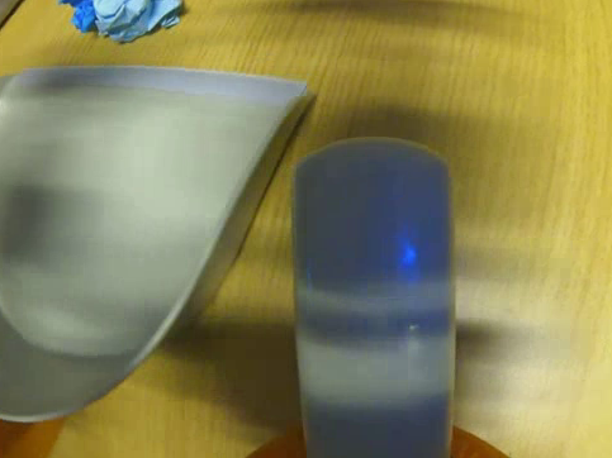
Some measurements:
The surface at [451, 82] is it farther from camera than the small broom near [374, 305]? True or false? true
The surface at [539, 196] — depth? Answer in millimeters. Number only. 157
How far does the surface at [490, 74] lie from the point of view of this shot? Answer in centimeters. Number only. 16.6
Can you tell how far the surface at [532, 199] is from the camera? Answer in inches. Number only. 6.2
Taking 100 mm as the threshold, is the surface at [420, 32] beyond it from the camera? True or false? true
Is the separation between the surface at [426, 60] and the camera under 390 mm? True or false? true
